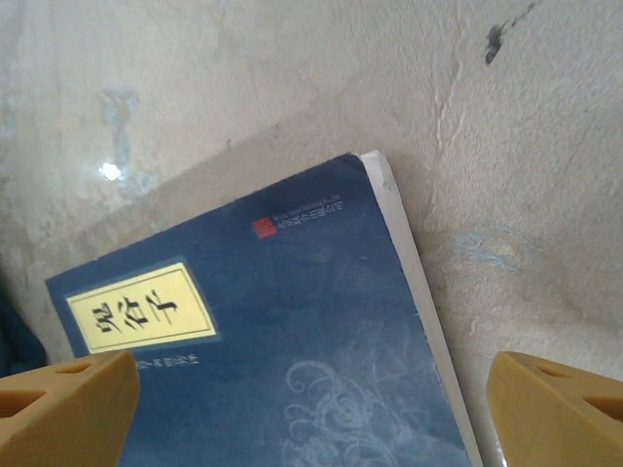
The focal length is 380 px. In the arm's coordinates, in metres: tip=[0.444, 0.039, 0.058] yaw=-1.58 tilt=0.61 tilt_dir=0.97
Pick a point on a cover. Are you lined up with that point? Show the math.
Cover: pixel (292, 360)
Where the gripper would land if it went straight down: (354, 344)
Offset right in the picture ≈ -0.022 m
Offset up in the picture ≈ -0.009 m
Picture right, in the arm's axes = (cos(yaw), sin(yaw)) = (cos(-1.58), sin(-1.58)) = (-0.009, -1.000)
Picture up, in the arm's axes = (-sin(yaw), cos(yaw)) = (1.000, -0.009)
Move = offset right · picture right + offset up · picture up = -0.022 · (-0.009, -1.000) + (-0.009) · (1.000, -0.009) = (-0.009, 0.022) m
New position = tip + move = (0.444, 0.039) + (-0.009, 0.022) = (0.435, 0.061) m
Distance to move = √((-0.009)² + 0.022²) = 0.024 m
Lined up (within 0.02 m)? 0.024 ≥ 0.02, so no
